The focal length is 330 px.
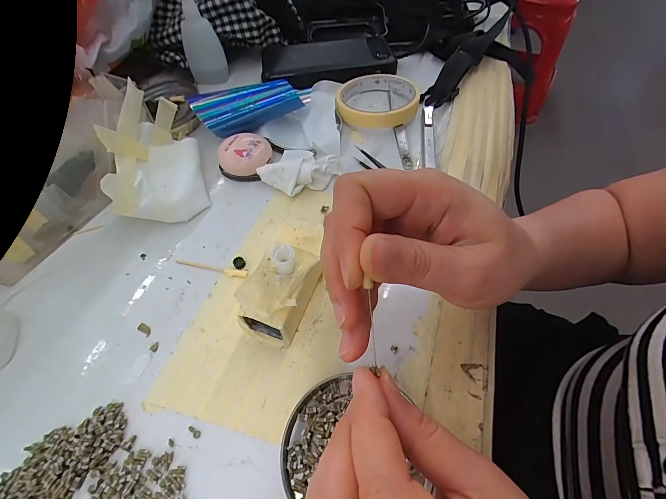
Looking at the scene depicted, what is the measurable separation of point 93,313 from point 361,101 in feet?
1.098

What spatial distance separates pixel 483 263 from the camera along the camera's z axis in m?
0.140

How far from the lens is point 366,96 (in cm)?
38.5

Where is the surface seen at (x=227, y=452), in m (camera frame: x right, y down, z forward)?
(-0.059, 0.115, 0.184)

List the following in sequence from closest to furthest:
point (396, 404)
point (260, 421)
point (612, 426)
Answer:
point (396, 404)
point (260, 421)
point (612, 426)

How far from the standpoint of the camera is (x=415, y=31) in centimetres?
45.1

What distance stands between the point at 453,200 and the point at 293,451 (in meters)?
0.155

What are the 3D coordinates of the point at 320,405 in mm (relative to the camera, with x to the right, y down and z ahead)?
(-7, 91, 192)

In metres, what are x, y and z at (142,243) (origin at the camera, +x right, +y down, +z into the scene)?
(-0.155, -0.005, 0.267)

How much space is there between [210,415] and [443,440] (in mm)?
136

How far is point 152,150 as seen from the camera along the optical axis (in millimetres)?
290

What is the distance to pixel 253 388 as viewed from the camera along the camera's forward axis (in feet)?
0.664

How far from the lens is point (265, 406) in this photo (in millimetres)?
196

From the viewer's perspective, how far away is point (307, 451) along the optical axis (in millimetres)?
178

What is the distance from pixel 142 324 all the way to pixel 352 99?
0.313m

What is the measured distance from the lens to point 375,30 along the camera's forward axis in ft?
1.427

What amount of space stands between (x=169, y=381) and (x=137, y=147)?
0.197 metres

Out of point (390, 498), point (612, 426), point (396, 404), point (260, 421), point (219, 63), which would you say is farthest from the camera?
point (219, 63)

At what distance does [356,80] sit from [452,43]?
0.143 metres

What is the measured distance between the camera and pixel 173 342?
0.722ft

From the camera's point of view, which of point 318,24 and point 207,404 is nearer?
point 207,404

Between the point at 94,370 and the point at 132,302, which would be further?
the point at 132,302

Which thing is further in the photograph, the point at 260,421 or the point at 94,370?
the point at 94,370
